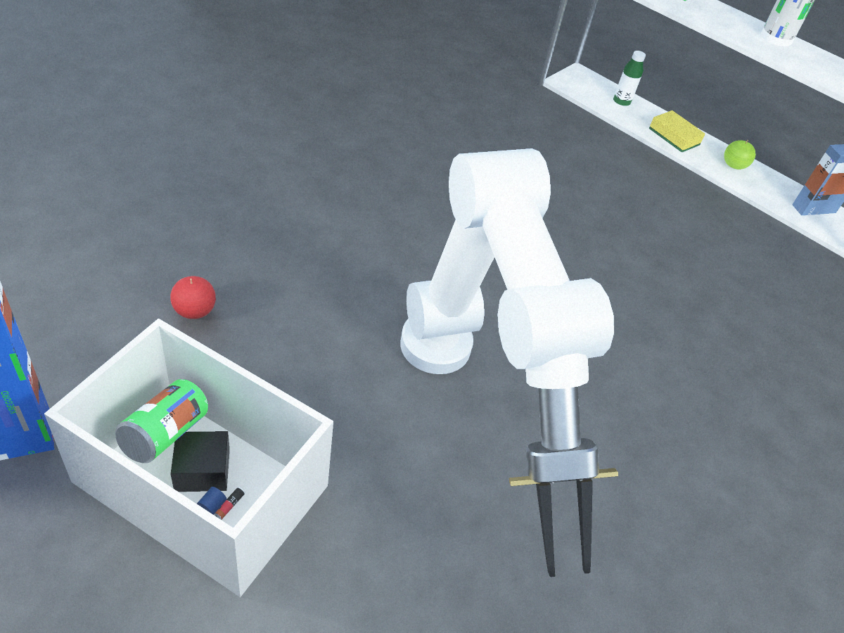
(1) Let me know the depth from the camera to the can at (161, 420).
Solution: 1024 mm
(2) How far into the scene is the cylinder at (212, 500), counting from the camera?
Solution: 1051 mm
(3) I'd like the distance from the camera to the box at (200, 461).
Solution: 1069 mm
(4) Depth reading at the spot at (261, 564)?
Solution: 1019 mm
